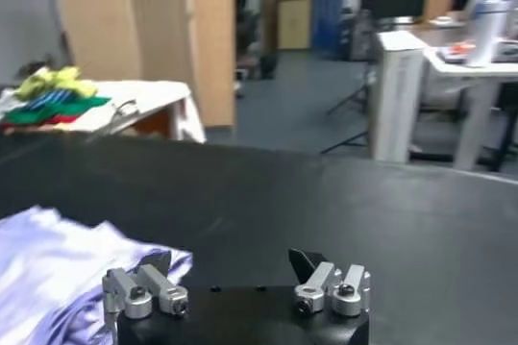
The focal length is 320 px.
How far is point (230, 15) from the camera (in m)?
2.417
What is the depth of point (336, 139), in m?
2.607
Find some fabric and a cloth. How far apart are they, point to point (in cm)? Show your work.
Fabric: pixel (18, 117), depth ≈ 90.8 cm
Cloth: pixel (6, 295), depth ≈ 31.1 cm
Difference in the image plane ≈ 47.0 cm
Depth difference = 90.8 - 31.1 = 59.7 cm
Straight-line distance = sqrt(difference in the image plane^2 + depth difference^2) = sqrt(47.0^2 + 59.7^2) = 76.0 cm
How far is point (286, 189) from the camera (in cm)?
49.8
